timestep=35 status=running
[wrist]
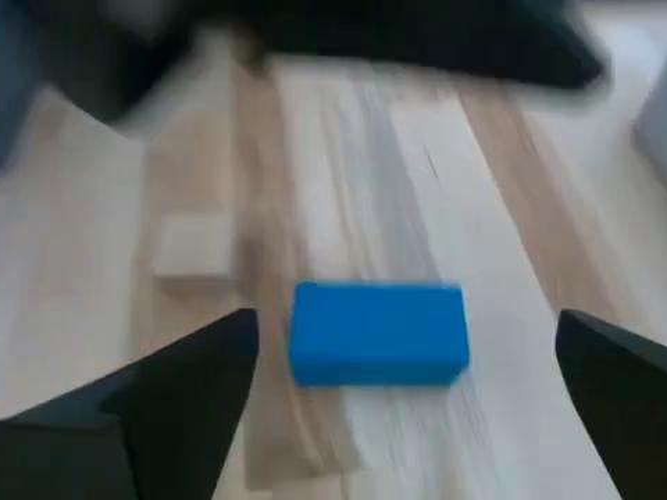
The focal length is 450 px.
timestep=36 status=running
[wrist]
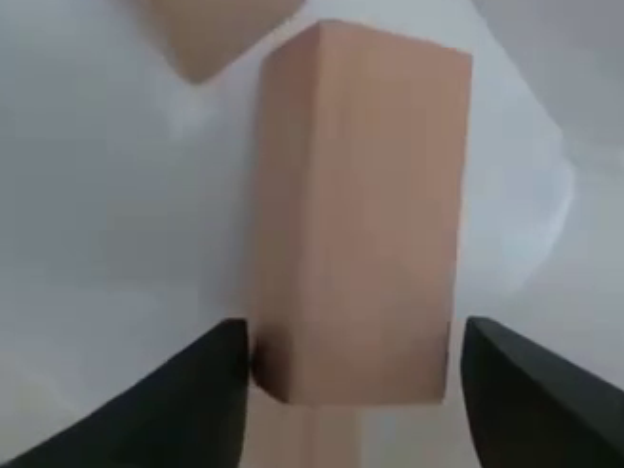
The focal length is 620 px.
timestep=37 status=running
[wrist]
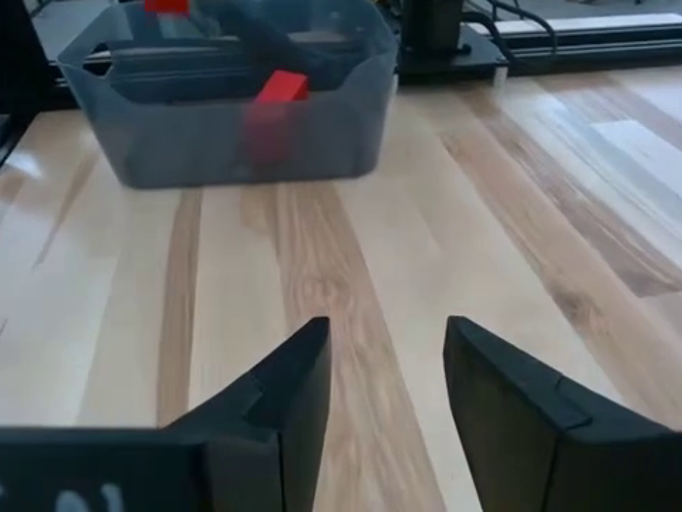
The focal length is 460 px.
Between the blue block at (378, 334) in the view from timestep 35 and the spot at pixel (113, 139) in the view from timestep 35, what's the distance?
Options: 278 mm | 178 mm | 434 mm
178 mm
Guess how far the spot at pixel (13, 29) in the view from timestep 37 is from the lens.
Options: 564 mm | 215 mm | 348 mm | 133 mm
348 mm
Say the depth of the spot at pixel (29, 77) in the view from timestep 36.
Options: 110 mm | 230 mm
110 mm
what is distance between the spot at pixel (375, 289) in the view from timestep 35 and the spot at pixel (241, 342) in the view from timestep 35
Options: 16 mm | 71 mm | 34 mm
71 mm
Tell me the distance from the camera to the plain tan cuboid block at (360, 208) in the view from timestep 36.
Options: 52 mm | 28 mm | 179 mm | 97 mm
97 mm
